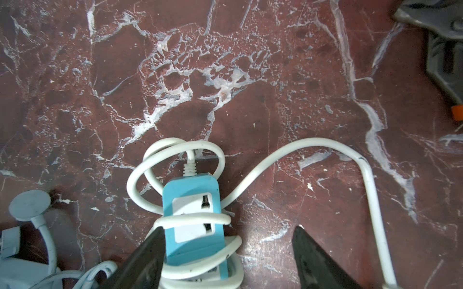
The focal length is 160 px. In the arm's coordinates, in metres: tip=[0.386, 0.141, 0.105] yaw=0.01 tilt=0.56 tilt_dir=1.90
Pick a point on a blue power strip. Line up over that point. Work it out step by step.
Blue power strip: pixel (192, 193)
Spot straight below the gripper: (243, 196)
Gap right in the picture: about -0.040 m
Gap up in the picture: about 0.012 m
Picture right, in the arm's axes = (cos(yaw), sin(yaw)) = (cos(0.01), sin(0.01)) = (1.000, 0.010)
Picture up, in the arm's axes = (-sin(yaw), cos(yaw)) = (-0.010, 1.000)
Move = gap right * picture right + gap up * picture up = -0.040 * (1.000, 0.010) + 0.012 * (-0.010, 1.000) = (-0.040, 0.012) m
Goal = tip + move = (0.386, 0.141) + (-0.040, 0.012) = (0.346, 0.153) m
Length of the move = sqrt((-0.040)^2 + 0.012^2) = 0.042 m
Lined up to begin with (within 0.02 m)? 0.042 >= 0.02, so no
